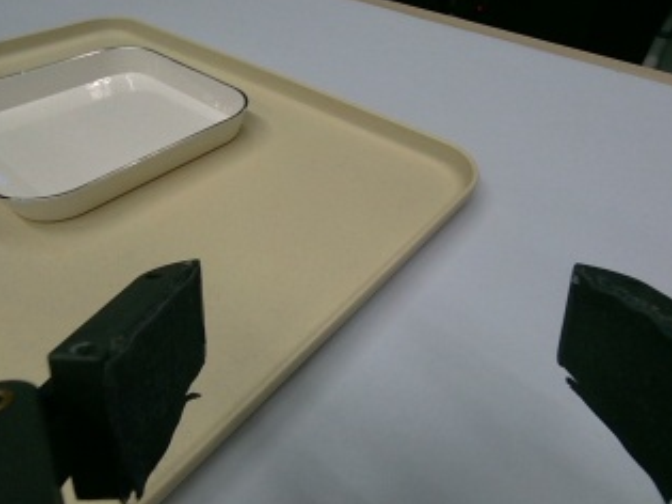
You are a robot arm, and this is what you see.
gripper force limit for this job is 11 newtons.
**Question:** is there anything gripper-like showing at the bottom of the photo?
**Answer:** yes, two dark gripper fingers show near the bottom corners.

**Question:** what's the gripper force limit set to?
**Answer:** the gripper force limit is 11 newtons.

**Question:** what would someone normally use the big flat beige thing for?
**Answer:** carrying or holding items

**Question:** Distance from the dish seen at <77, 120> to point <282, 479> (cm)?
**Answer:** roughly 26.7 cm

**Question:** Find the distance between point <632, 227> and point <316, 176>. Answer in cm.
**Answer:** roughly 17.5 cm

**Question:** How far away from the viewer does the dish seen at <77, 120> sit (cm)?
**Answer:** roughly 30.2 cm

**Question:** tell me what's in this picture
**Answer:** a white dish with a dark rim sits on a beige tray on a pale table, with two dark gripper fingers in the foreground.

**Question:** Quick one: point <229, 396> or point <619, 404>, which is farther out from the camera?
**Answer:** point <229, 396>

